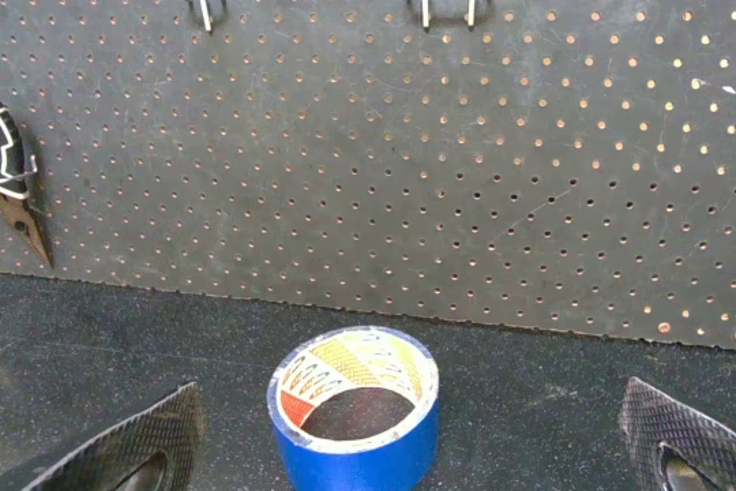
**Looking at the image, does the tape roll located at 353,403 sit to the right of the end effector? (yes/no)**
no

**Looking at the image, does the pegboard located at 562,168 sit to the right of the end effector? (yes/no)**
yes

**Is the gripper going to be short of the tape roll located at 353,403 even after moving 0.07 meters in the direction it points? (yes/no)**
yes

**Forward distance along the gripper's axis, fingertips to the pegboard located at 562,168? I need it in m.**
0.215 meters

